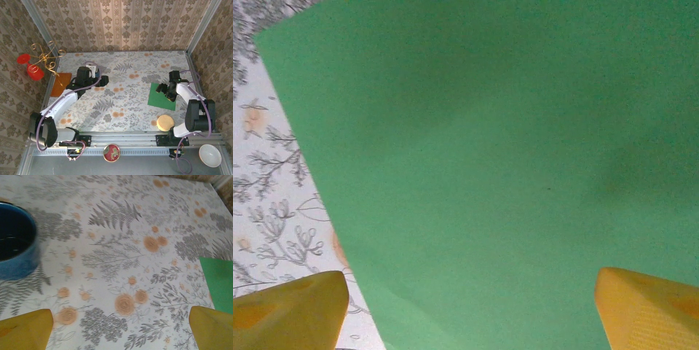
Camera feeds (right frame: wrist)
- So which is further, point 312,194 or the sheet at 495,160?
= point 312,194
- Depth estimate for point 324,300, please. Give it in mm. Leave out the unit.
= 81
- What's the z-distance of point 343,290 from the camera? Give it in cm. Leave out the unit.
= 9.2
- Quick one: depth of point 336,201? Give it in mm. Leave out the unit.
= 151
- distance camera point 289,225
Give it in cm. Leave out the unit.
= 16.6
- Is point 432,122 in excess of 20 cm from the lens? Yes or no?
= No
